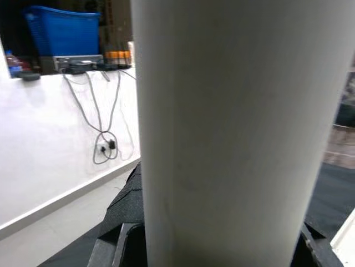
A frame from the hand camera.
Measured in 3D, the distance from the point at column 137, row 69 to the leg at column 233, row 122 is 1 inch.
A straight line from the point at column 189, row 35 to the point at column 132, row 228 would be 2 inches long.
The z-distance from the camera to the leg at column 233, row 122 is 2 inches.
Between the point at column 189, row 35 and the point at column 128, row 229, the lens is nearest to the point at column 189, row 35.
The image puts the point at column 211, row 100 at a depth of 2 inches.
